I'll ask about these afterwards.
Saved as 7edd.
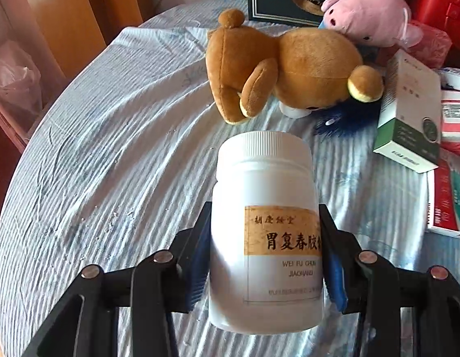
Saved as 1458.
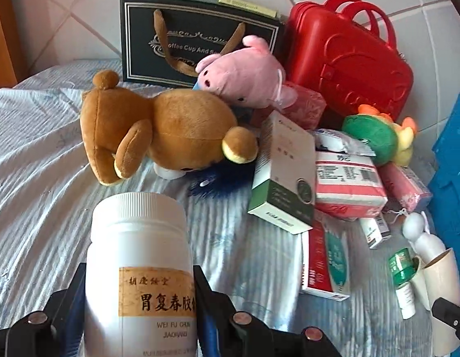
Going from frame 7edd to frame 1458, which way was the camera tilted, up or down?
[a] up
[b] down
[a]
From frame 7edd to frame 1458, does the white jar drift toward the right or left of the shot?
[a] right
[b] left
[b]
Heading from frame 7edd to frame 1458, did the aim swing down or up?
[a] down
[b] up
[b]
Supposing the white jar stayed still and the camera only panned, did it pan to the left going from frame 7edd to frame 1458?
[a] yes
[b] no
[b]
